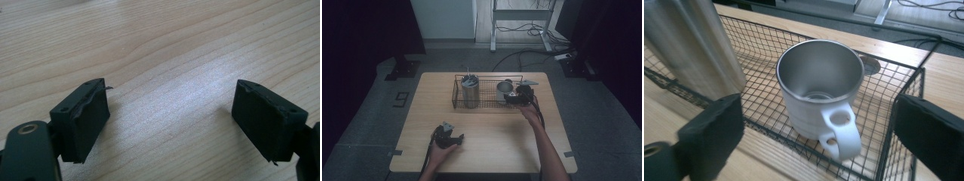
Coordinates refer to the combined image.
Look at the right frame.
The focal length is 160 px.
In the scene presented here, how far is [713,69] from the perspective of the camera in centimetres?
21.7

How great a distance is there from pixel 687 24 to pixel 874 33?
152.7cm

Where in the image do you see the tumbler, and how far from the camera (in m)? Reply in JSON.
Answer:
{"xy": [693, 45], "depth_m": 0.185}

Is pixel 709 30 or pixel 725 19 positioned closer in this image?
pixel 709 30

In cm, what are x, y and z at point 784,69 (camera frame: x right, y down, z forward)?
(-2.2, -2.4, 18.2)

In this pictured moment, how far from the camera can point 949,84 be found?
26.5 cm

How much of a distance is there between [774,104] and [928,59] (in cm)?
29.4

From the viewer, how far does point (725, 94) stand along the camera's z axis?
0.250 m

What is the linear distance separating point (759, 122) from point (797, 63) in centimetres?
10.7

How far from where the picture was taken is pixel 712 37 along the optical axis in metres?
0.197

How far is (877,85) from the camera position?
24.9cm

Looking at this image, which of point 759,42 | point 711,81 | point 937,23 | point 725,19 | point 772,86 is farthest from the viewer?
point 937,23

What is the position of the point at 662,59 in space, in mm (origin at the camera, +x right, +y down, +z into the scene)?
(-164, -35, 189)

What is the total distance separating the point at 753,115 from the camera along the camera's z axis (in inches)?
9.85

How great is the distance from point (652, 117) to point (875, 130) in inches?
13.50

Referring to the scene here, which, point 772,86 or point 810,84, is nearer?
point 810,84

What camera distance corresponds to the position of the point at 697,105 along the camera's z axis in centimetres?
26.7

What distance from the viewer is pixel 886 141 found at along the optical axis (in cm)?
21.3

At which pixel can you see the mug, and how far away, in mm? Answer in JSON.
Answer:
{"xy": [810, 109], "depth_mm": 146}
